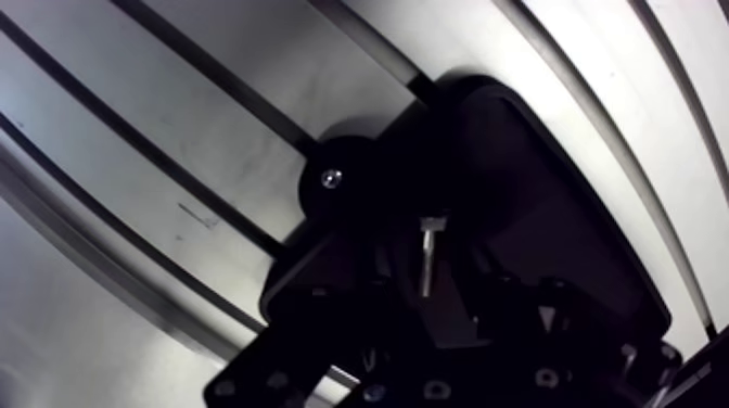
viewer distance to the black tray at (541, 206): 17 cm.
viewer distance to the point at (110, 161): 18 cm.
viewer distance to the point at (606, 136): 17 cm.
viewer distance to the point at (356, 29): 15 cm.
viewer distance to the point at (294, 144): 17 cm.
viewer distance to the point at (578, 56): 15 cm.
